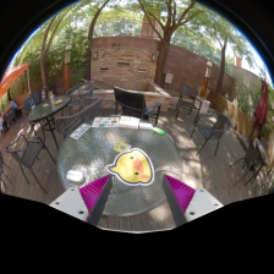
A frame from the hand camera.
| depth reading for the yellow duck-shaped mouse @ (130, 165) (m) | 0.55 |
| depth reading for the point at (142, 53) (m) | 3.17 |
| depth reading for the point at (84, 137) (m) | 0.67 |
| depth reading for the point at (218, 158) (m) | 1.64 |
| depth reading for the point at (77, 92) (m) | 2.23 |
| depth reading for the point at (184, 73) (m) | 3.95 |
